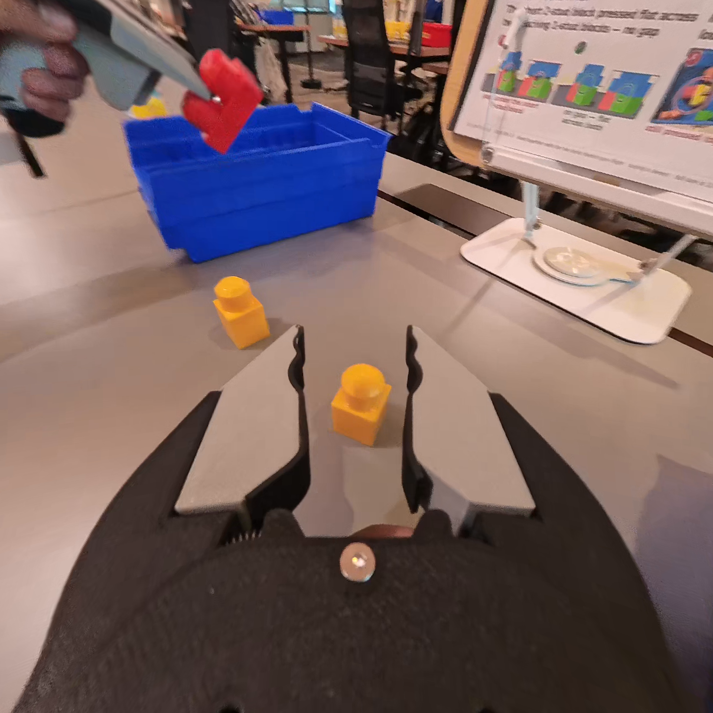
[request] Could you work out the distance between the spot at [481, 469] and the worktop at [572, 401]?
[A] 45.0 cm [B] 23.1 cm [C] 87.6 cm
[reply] [B] 23.1 cm
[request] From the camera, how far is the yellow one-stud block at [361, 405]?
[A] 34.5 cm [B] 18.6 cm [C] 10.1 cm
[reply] [B] 18.6 cm
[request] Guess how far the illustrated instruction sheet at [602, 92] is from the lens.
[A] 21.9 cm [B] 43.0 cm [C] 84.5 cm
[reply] [A] 21.9 cm
